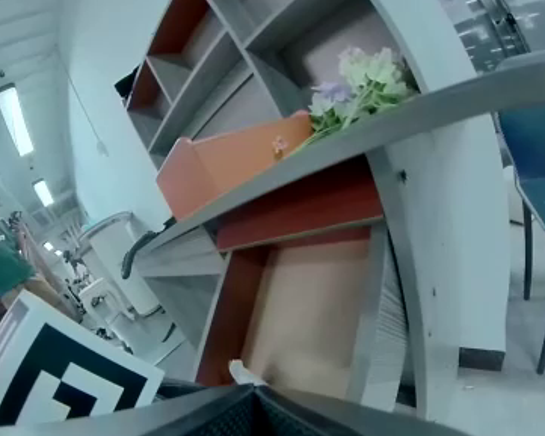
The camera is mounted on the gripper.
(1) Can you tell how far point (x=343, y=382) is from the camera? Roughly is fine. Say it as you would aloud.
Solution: One hundred fifty-two millimetres.
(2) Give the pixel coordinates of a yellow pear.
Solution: Not visible.
